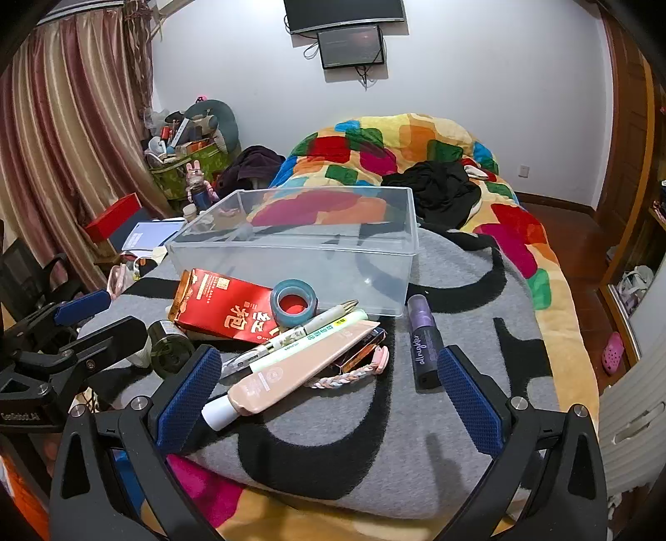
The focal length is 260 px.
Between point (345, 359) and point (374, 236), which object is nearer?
point (345, 359)

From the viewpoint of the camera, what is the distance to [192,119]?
59.20 inches

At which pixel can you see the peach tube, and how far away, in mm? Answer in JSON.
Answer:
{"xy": [291, 378], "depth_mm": 167}

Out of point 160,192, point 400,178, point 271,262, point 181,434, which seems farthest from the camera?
point 160,192

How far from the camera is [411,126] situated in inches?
30.97

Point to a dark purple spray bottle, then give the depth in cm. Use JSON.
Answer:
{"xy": [423, 341], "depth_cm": 18.0}

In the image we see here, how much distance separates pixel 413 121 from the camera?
0.784 m

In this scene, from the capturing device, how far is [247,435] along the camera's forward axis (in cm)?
14.9

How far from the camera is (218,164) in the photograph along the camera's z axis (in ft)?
5.347

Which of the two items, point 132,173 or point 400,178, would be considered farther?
point 132,173

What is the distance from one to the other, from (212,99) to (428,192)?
6.148 feet

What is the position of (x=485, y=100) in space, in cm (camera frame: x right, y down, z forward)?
(107.1, -118.5, 117.3)

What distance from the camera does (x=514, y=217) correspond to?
1.754 ft

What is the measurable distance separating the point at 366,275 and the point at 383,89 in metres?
1.700

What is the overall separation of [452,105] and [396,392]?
6.020ft

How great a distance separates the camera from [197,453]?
13.8 centimetres

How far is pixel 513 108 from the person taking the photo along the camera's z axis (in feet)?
3.704

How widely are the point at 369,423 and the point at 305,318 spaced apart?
98 millimetres

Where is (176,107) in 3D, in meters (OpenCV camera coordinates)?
(-1.291, -1.458, 1.572)
